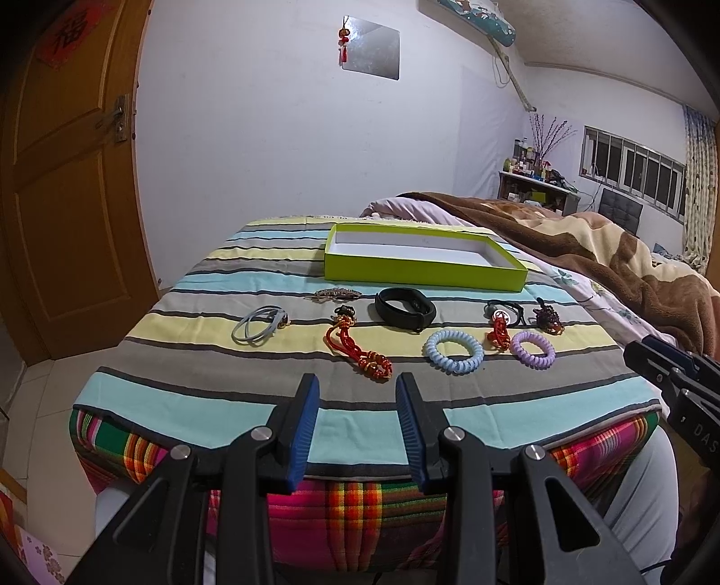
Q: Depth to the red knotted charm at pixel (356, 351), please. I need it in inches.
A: It's roughly 8.7 inches from the lens.
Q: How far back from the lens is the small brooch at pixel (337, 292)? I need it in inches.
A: Somewhere near 12.1 inches.
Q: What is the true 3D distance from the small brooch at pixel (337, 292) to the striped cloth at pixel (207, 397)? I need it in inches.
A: Roughly 7.1 inches in a straight line.
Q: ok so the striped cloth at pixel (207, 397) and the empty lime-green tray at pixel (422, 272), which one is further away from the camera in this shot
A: The empty lime-green tray lies farther out.
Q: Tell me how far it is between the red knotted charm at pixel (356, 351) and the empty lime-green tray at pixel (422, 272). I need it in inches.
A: Looks like 6.2 inches.
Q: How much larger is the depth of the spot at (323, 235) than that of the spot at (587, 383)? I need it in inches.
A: Approximately 12.2 inches.
